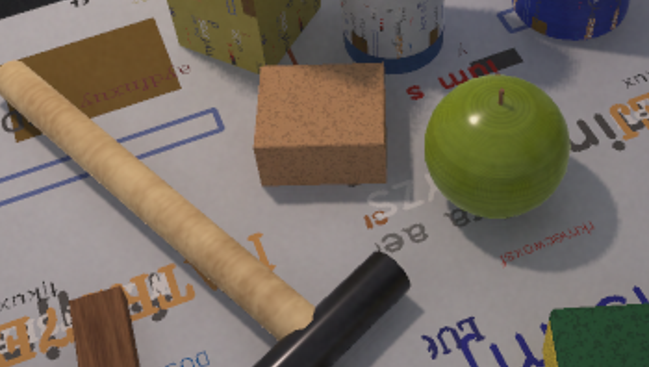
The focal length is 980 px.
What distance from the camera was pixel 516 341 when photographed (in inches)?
19.68

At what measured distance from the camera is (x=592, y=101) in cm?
58.8

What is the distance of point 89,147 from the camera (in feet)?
1.853

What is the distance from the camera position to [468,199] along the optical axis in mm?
509

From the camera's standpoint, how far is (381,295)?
49.6 centimetres

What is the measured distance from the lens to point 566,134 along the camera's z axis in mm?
509
